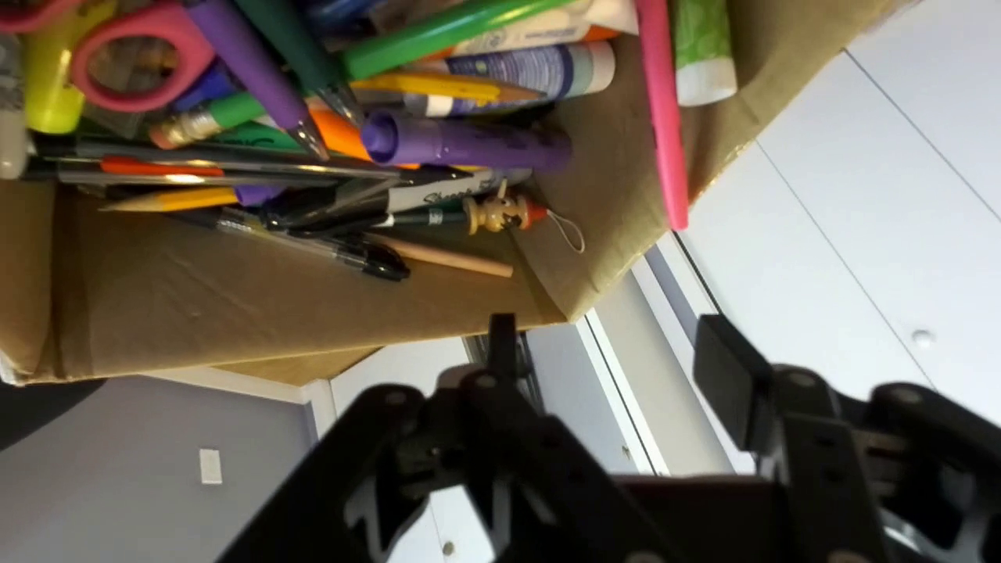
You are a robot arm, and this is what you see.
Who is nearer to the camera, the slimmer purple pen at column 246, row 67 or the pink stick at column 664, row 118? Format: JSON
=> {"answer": "slimmer purple pen"}
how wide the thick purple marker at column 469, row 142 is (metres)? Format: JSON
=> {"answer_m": 0.017}
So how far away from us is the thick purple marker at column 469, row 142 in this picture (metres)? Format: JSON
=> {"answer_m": 0.223}
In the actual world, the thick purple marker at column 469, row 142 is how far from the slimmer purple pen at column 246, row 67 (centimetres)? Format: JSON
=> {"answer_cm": 8.7}
